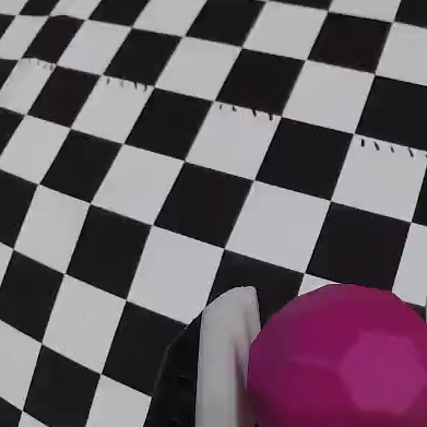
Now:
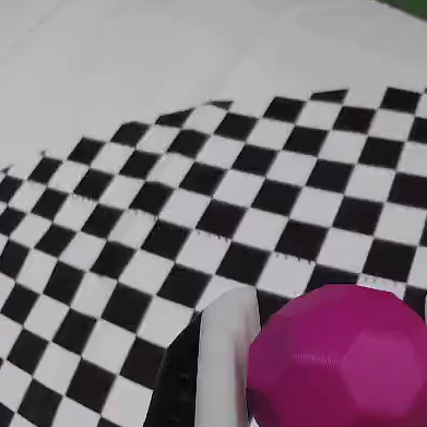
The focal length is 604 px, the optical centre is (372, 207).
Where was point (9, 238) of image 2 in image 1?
out of view
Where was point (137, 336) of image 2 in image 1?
[15, 248]
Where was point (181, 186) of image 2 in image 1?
[93, 16]
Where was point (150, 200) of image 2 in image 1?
[51, 40]
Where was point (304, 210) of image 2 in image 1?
[261, 34]
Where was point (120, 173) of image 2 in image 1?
[22, 12]
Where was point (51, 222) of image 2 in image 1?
out of view
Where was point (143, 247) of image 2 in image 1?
[32, 112]
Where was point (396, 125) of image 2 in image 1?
out of view
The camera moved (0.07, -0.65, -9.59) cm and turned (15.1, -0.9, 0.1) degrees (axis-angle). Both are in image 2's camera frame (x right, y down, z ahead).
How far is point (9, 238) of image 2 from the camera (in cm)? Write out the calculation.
Match in image 1: out of view, so can't triangulate
Estimated depth ≈ 25.8 cm
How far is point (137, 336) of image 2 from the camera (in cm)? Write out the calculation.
Match in image 1: (15, 248)
Lens distortion: too large to triangulate
Estimated depth ≈ 22.8 cm
